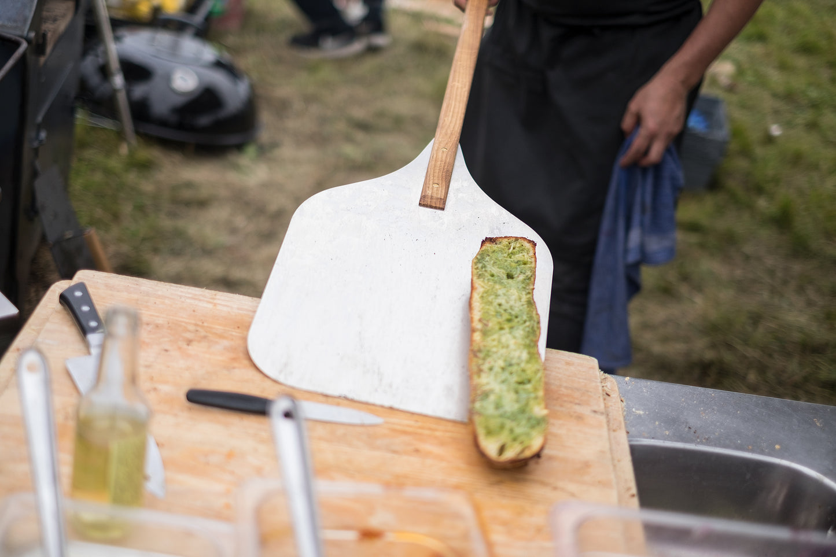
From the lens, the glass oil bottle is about 84 cm away.
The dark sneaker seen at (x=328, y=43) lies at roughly 366 cm from the camera.
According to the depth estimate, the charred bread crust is 108 cm from the camera.
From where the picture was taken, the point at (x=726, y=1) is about 136 cm away.
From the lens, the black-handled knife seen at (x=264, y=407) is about 103 cm away.
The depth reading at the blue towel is 158 cm.
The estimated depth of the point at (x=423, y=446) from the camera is 103 cm.
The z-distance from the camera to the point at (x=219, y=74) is 252 cm.
